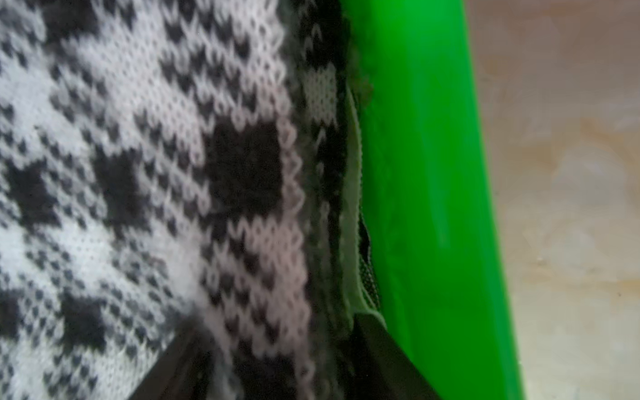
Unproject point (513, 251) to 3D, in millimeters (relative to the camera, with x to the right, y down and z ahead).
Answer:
(85, 20, 153)

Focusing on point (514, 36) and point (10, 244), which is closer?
point (10, 244)

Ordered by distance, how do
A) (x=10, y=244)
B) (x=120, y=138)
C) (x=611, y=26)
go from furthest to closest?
1. (x=611, y=26)
2. (x=10, y=244)
3. (x=120, y=138)

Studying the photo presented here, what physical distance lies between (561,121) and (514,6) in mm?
51

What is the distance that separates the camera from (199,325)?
0.287 ft

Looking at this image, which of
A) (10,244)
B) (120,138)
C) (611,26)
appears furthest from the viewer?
(611,26)

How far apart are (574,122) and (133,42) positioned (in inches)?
6.63

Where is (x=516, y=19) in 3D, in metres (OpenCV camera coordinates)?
(0.086, -0.075, 0.143)

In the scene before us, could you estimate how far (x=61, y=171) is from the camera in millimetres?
76

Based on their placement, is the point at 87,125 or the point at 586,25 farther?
the point at 586,25

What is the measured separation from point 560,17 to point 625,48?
0.03m

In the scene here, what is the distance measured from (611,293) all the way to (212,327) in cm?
16.0

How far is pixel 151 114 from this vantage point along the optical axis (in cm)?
6.6

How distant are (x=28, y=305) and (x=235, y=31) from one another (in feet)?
0.38

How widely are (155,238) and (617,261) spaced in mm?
177

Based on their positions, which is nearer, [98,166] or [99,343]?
[98,166]

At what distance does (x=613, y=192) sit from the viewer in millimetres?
142

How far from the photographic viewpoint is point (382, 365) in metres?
0.08

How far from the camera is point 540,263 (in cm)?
15.1

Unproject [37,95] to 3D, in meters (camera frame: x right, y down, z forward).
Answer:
(-0.076, -0.026, 0.069)

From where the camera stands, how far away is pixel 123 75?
63 mm

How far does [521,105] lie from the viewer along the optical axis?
0.15m

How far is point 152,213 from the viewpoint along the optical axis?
0.08 m
